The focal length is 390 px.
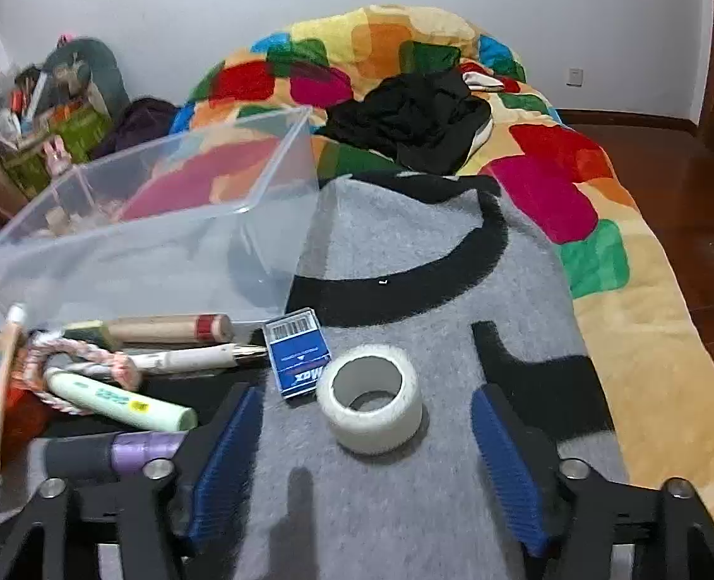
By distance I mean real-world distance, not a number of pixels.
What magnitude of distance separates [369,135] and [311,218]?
36.6 centimetres

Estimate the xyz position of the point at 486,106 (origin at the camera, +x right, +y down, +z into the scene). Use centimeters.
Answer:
(22.2, -31.7, 59.3)

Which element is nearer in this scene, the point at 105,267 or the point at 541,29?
the point at 105,267

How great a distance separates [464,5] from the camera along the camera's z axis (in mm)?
1315

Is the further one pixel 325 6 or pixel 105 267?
pixel 325 6

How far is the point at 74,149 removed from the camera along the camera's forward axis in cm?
130.3

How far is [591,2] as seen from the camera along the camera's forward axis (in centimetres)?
119.1

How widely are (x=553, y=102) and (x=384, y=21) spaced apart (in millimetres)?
1326

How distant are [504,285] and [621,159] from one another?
1.710 m

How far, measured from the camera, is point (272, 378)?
178 mm

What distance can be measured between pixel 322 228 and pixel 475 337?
0.456ft

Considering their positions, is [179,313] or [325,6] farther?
[325,6]

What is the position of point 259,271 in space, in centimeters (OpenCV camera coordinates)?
(-4.7, -0.9, 18.4)

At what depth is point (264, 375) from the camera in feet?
0.591

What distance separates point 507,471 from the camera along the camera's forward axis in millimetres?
81

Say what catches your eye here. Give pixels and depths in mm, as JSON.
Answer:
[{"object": "white tape roll", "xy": [371, 397], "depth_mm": 163}, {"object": "blue box", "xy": [298, 359], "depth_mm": 177}, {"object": "purple-black tube", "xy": [119, 454], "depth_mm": 124}, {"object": "colourful quilt", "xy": [560, 179], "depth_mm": 474}]

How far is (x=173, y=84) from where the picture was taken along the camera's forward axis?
1542mm

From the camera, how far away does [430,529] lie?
11.6 centimetres
